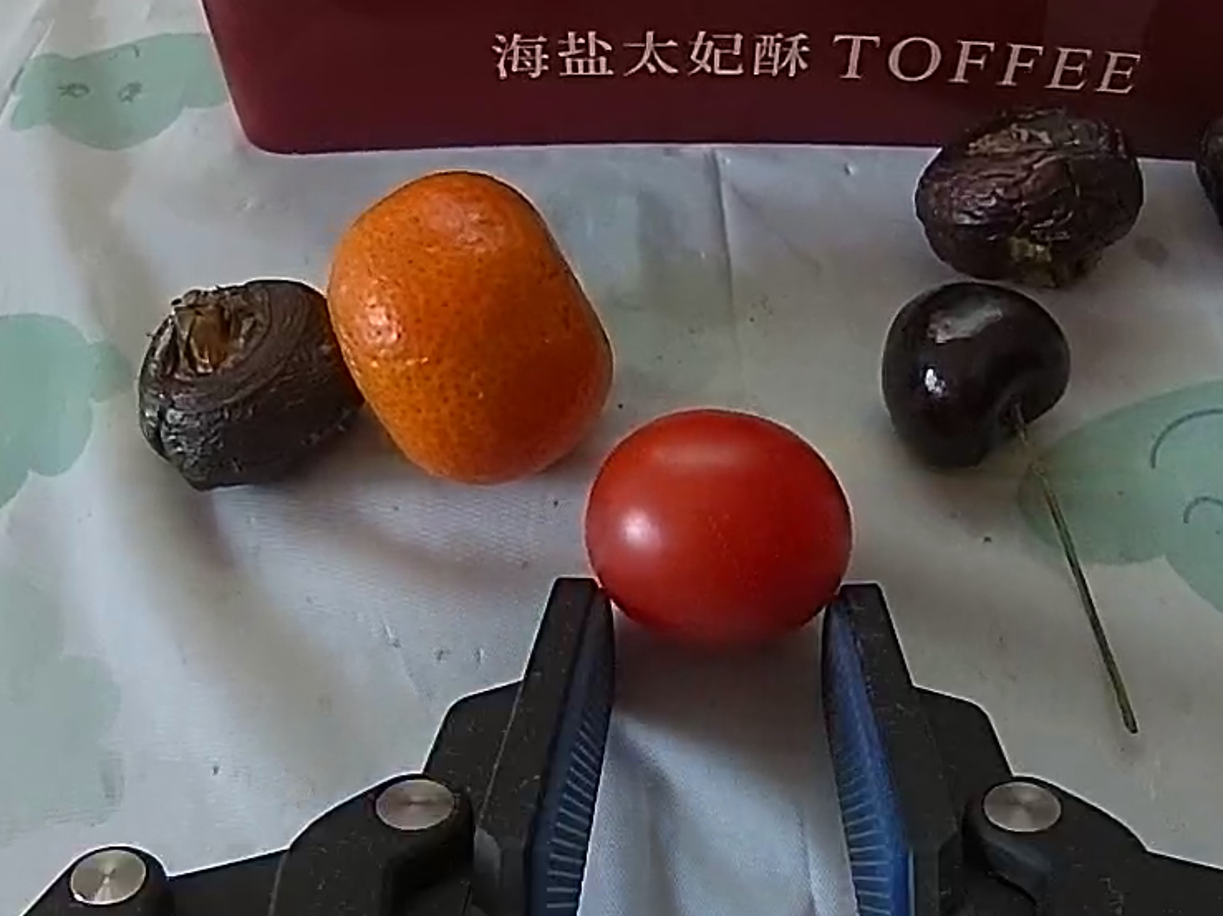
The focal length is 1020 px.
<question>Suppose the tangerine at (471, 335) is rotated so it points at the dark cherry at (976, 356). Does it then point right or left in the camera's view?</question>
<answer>Right.</answer>
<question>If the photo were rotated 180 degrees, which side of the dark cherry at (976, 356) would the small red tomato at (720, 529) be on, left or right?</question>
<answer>Right.</answer>
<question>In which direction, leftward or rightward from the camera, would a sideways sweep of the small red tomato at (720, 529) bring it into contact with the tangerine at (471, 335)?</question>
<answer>Leftward.</answer>
